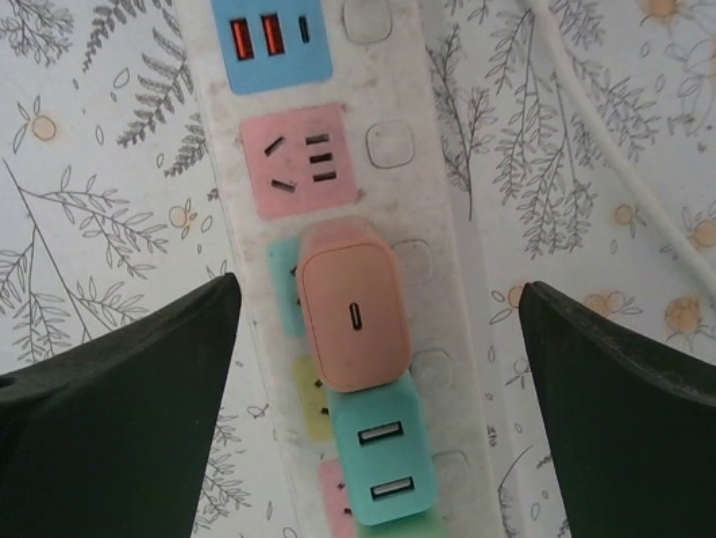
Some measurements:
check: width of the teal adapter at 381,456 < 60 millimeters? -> Yes
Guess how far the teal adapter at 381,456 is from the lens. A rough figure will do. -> Approximately 15 centimeters.
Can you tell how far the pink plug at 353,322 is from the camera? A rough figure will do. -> Depth: 14 centimeters.
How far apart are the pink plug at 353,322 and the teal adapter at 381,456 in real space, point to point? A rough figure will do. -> The distance is about 4 centimeters.
